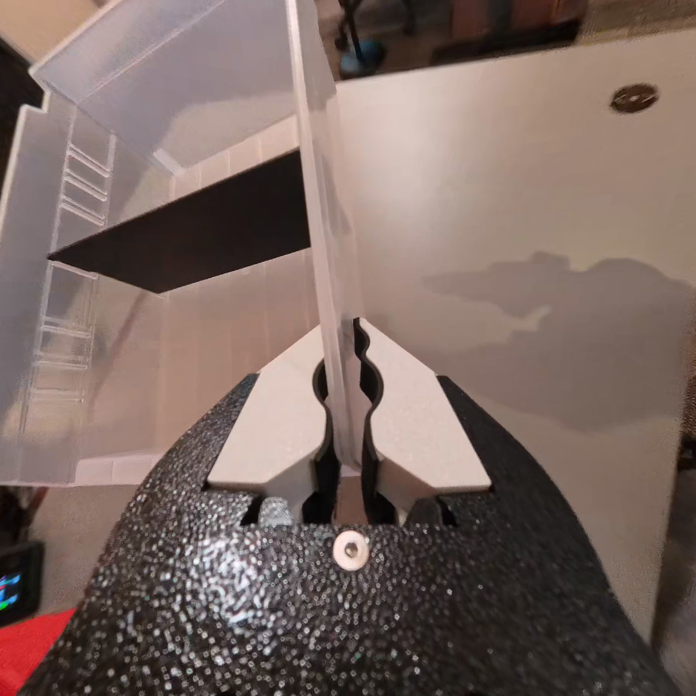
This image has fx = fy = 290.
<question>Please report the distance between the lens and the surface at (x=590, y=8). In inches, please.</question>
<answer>44.9 inches.</answer>
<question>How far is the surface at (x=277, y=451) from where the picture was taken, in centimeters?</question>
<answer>About 7.1 centimeters.</answer>
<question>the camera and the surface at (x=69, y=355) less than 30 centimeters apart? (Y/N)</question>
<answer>Y</answer>
